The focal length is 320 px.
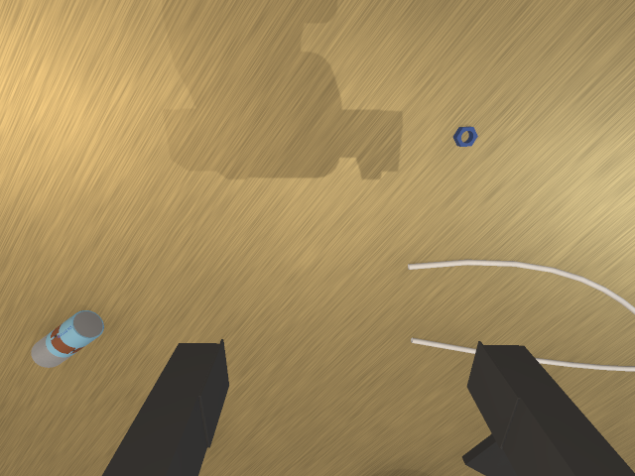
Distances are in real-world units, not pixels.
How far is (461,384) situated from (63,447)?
41.6cm

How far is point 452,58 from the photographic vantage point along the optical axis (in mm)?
208

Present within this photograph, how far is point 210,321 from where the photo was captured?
0.279 meters

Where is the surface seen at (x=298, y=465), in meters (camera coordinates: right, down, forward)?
(-0.022, 0.253, 0.354)

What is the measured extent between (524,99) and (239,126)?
197 mm

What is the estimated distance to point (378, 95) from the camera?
0.215 meters

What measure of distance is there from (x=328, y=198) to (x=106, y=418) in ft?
1.032

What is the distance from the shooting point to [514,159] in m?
0.234

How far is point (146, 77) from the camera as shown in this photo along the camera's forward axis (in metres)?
0.207

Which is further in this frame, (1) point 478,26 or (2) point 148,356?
(2) point 148,356

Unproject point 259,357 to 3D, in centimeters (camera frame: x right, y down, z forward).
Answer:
(-5.4, 11.1, 29.5)

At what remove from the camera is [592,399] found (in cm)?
32.9

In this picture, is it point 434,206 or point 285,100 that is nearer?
point 285,100

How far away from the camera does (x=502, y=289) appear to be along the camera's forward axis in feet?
0.903

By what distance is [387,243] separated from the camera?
0.840 ft

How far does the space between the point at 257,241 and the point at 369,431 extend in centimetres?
24.2

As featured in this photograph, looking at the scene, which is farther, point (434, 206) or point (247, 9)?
point (434, 206)
